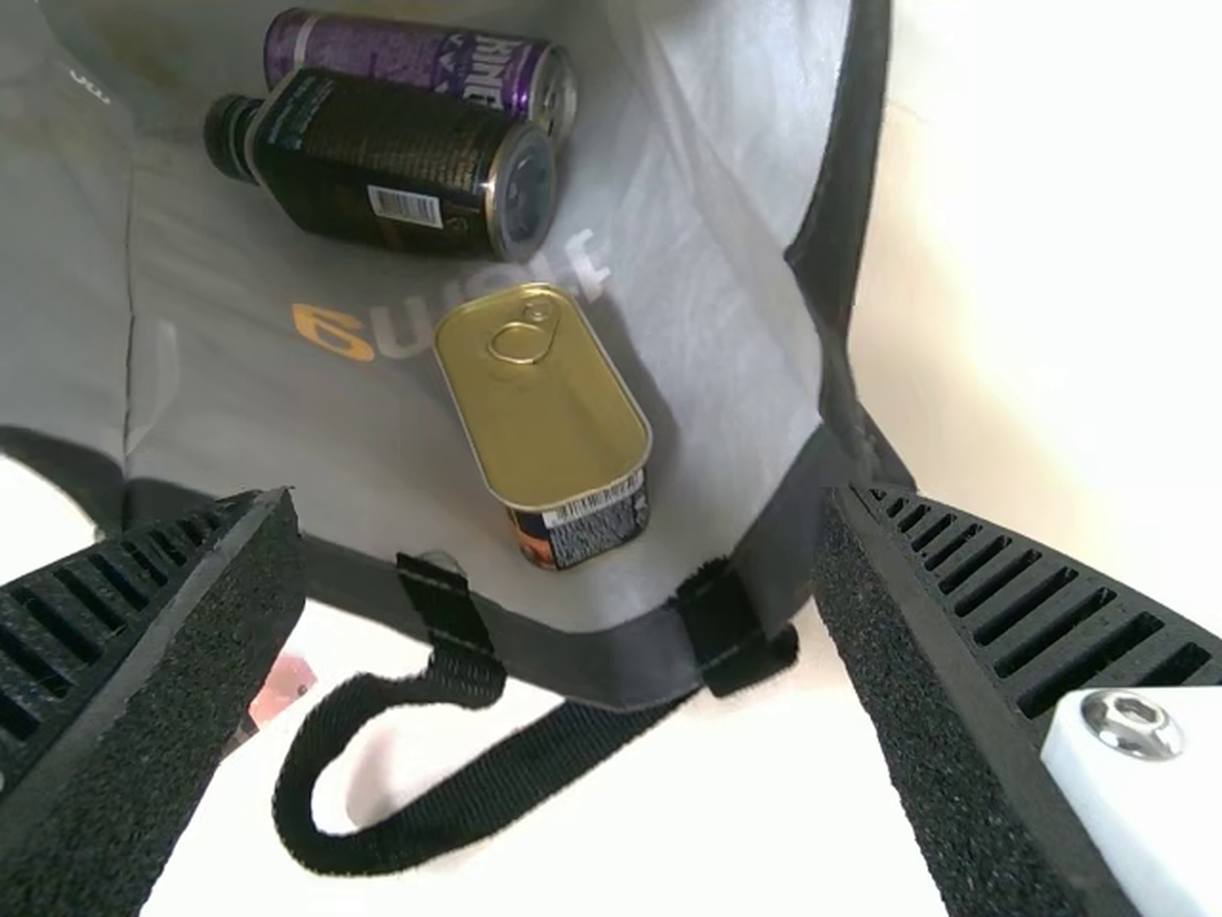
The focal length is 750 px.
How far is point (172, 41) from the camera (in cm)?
37.5
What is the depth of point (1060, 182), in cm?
33.8
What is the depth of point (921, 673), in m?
0.077
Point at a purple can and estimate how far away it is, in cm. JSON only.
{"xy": [379, 54], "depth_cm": 33.8}
